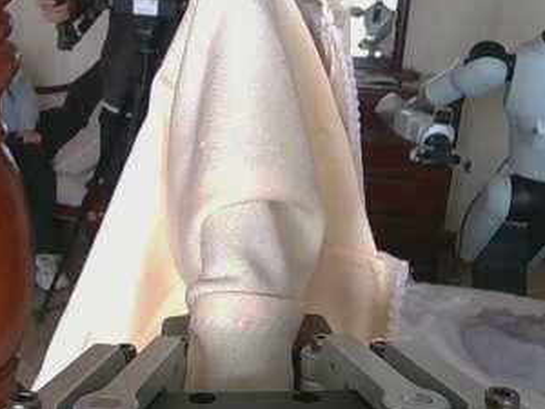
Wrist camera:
I want to know how far pixel column 427, row 315 is from pixel column 416, row 246. In centimeters, please. Number only. 170
What's the camera's distance to pixel column 411, row 33 (centimeters)? Number only. 347
Can you tell me which is farther away, pixel column 118, row 4 or pixel column 427, row 315? pixel column 118, row 4
How far is pixel column 411, row 28 from pixel column 118, row 4 (centimeters)? Number only. 187
Report the depth value at pixel column 424, row 22. In centimeters, please. Number only. 345
Distance from pixel column 424, row 22 to pixel column 411, row 33 (centimeters)? Number only. 8
Work out how far pixel column 416, row 246 is from the camera's viewpoint. In centimeters, please. Number only. 334
distance camera pixel column 382, row 171
In centimeters, please. Number only. 324
